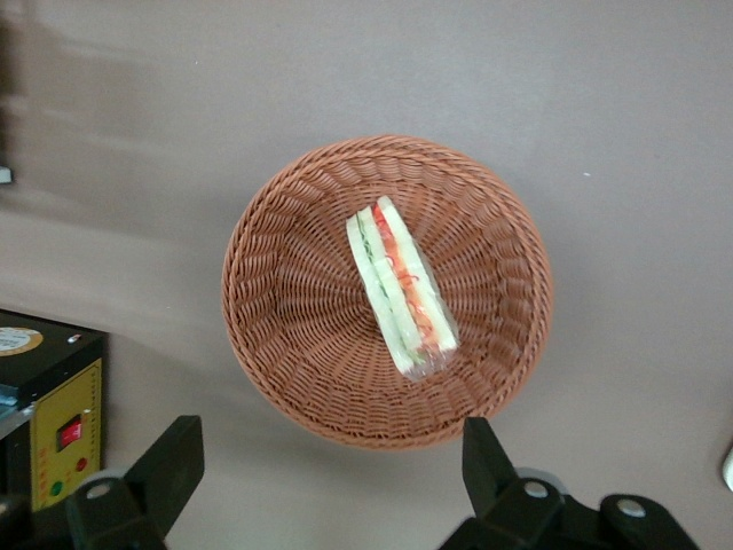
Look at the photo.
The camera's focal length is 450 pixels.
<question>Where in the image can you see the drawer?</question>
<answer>I can't see the drawer here.</answer>
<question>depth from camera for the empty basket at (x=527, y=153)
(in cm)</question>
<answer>I'd need a view that shows the empty basket, and this one doesn't.</answer>
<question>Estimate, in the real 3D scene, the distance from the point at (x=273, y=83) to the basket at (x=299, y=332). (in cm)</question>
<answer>The real-world distance between the point at (x=273, y=83) and the basket at (x=299, y=332) is approximately 23.9 cm.</answer>
